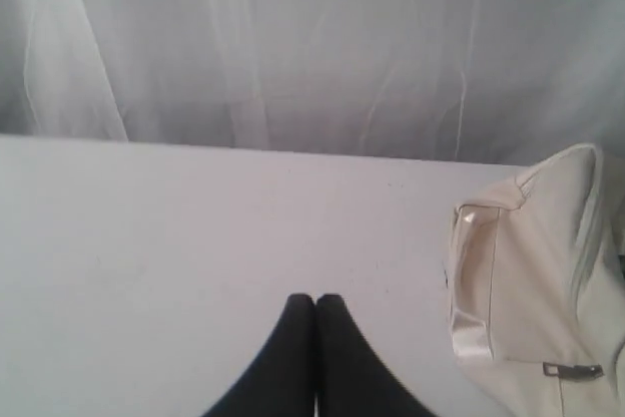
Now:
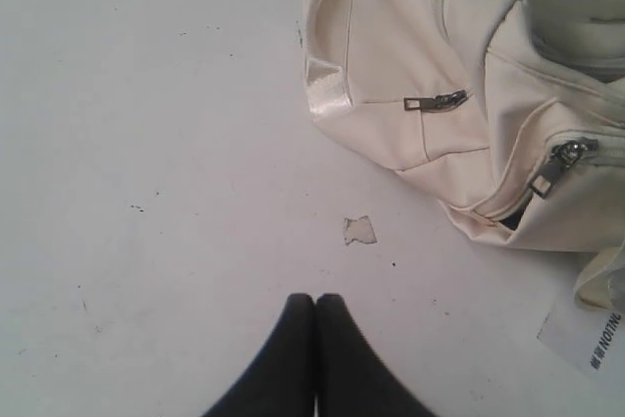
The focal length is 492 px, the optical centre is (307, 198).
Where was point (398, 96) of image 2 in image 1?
[537, 359]
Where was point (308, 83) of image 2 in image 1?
[453, 330]
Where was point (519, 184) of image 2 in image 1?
out of view
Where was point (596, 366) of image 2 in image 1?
out of view
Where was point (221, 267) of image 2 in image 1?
out of view
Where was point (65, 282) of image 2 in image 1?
out of view
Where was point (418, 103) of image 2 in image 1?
[556, 370]
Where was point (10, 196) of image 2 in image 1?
hidden
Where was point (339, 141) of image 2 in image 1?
[480, 388]
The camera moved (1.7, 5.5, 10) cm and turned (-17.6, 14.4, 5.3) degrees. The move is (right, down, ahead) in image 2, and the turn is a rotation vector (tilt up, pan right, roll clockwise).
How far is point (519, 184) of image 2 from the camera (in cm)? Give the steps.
In image 1: out of view, so can't triangulate
Depth ≈ 26.4 cm
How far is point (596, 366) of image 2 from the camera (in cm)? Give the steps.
In image 1: out of view, so can't triangulate
Depth ≈ 28.0 cm
